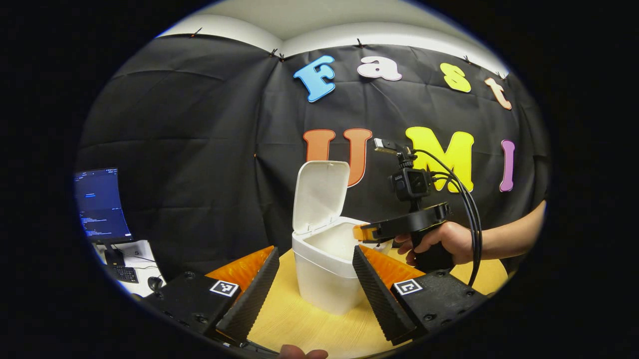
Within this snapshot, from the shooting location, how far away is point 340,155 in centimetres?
66.9

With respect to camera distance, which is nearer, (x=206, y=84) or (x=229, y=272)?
(x=229, y=272)

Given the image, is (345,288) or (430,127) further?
(430,127)

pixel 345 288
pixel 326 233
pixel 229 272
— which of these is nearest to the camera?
pixel 229 272

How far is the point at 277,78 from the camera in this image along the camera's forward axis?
0.722 m

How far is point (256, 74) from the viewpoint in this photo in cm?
66.4

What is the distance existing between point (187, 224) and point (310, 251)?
646 mm

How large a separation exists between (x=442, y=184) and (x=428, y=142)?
0.649 feet

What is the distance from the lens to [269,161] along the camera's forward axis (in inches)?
29.12

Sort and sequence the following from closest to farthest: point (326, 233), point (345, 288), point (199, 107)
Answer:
point (345, 288)
point (326, 233)
point (199, 107)

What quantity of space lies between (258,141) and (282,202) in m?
0.374

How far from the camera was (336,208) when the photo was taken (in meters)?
0.441

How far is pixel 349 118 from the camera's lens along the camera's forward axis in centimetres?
64.6

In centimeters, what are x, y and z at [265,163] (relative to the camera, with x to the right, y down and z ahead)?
(-27.0, -11.2, 75.0)

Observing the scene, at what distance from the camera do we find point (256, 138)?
74.3 cm

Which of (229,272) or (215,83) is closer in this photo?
(229,272)

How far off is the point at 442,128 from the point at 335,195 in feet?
1.877

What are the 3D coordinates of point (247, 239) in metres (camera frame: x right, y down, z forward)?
(-0.385, 0.336, 0.745)

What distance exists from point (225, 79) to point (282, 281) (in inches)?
42.11

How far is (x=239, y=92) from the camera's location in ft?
2.069

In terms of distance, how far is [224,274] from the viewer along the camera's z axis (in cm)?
7.9

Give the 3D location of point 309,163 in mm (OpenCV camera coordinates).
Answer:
(-20, -45, 308)

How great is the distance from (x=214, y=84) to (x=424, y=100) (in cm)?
100.4
